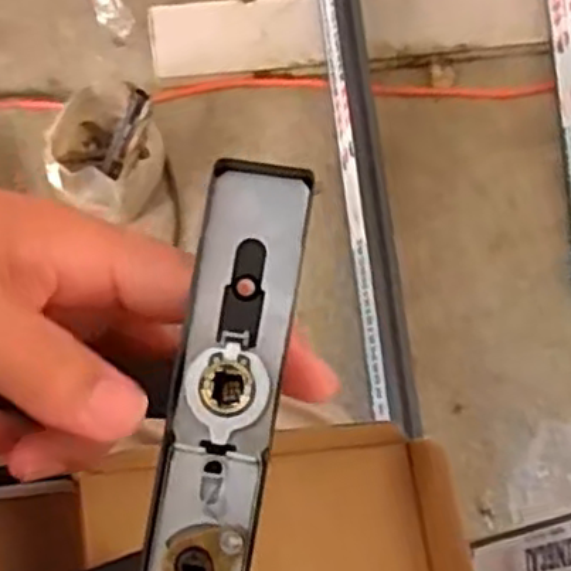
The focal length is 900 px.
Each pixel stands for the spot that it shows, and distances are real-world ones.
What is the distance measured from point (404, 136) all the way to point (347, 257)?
0.179 metres

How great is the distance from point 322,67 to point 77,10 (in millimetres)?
304

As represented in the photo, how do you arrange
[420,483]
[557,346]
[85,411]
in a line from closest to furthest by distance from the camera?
1. [85,411]
2. [420,483]
3. [557,346]

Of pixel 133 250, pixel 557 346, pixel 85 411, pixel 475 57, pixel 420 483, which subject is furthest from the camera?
pixel 475 57

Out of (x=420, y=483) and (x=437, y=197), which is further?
(x=437, y=197)

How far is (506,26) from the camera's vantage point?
45.05 inches

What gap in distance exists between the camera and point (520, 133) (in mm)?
1117

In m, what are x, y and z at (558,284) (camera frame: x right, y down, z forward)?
(0.298, 0.001, 1.053)

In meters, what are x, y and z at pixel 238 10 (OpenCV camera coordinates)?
(-0.060, -0.328, 1.113)

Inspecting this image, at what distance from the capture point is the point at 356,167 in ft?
3.274

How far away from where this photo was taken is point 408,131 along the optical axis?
1.109 metres

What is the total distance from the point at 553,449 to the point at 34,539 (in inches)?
27.58

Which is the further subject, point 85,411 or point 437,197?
point 437,197

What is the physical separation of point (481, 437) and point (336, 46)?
469mm

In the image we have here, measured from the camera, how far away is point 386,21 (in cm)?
113.4

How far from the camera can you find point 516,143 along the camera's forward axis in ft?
3.653

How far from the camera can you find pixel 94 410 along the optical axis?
24.2 cm

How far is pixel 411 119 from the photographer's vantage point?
3.652 feet

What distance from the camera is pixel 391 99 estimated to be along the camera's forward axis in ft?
3.659

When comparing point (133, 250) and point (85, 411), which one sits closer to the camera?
point (85, 411)

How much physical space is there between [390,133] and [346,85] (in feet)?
0.316

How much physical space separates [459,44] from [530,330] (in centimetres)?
35.9

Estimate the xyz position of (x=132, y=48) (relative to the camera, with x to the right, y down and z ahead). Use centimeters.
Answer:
(-18.7, -28.5, 109.9)
